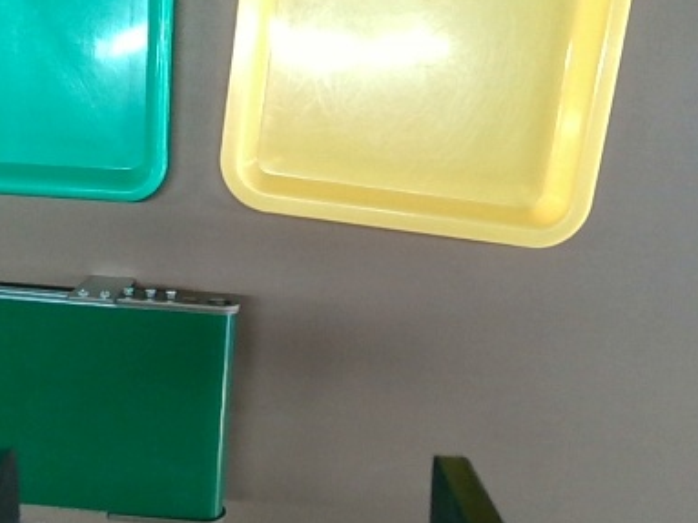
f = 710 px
viewer distance to the spot at (420, 272) (centimeters) = 54.5
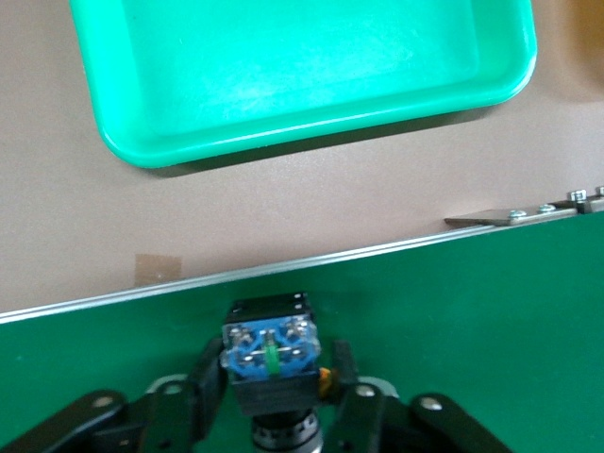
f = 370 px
viewer distance to the spot at (546, 119) (centimeters) = 23.4
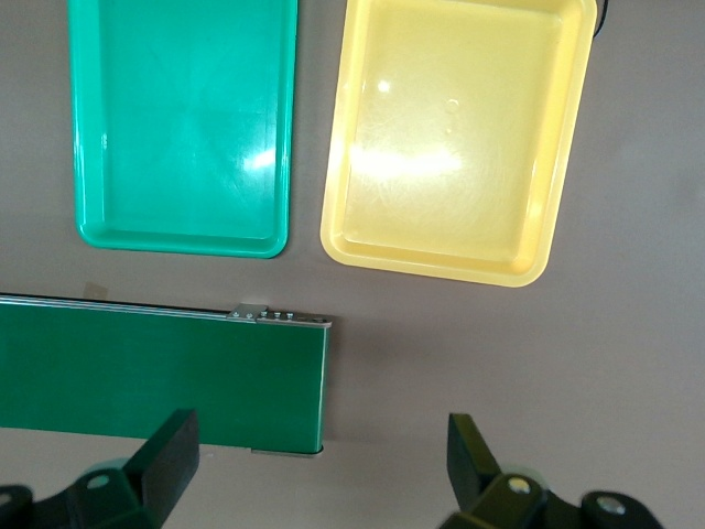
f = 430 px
viewer distance to the spot at (221, 216) (centimeters) = 51.9
